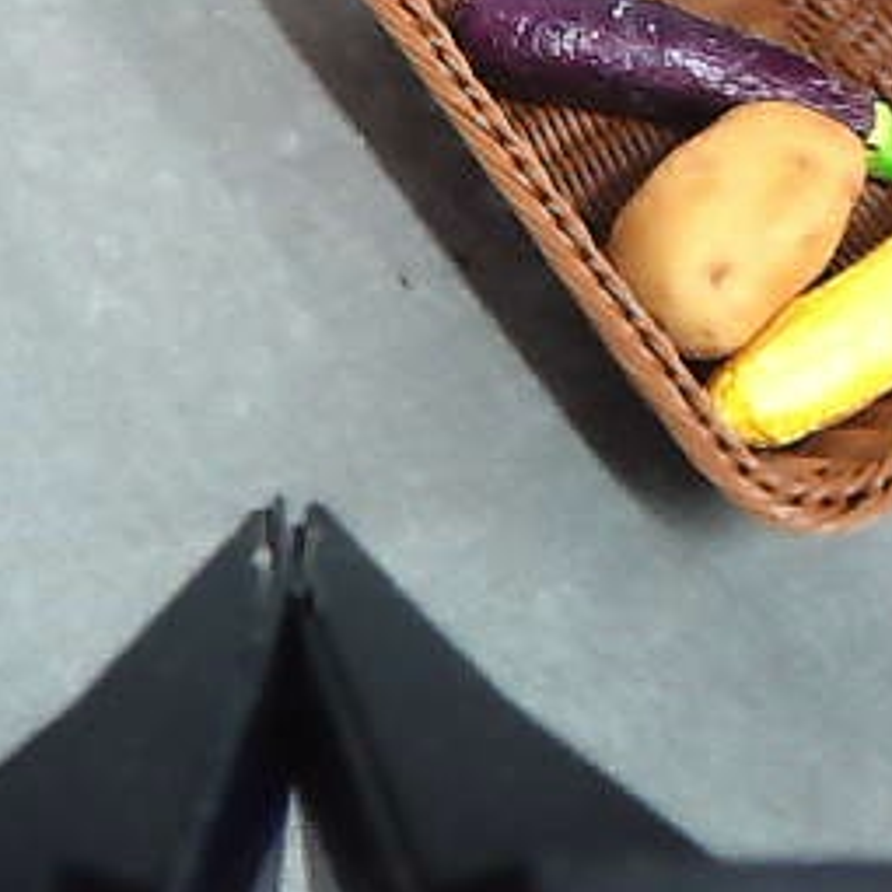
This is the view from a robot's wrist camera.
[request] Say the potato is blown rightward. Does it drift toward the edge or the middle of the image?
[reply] the edge
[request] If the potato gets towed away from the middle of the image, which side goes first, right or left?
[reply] right
